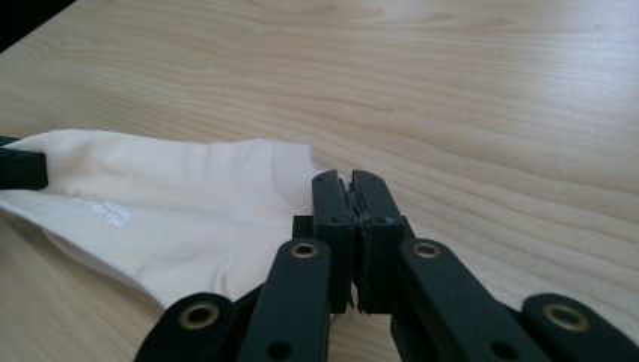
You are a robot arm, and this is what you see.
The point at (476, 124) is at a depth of 6.6 in.
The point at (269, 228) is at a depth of 5.3 in.
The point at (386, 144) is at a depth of 6.8 in.
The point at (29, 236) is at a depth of 7.8 in.
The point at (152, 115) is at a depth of 9.5 in.
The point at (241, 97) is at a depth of 8.9 in.
